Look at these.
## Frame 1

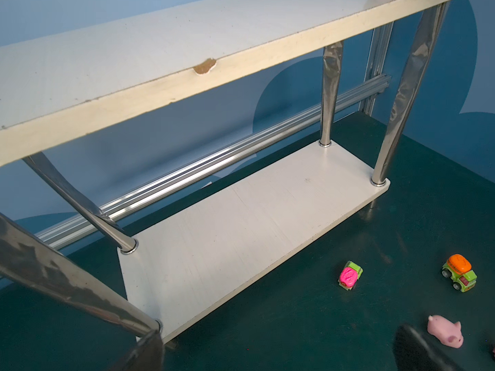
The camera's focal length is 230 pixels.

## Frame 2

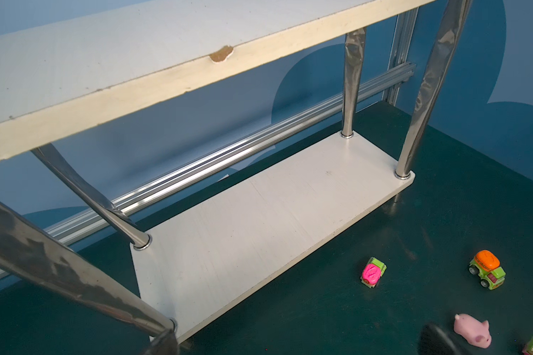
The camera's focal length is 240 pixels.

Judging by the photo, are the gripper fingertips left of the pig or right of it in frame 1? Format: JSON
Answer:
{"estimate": "left"}
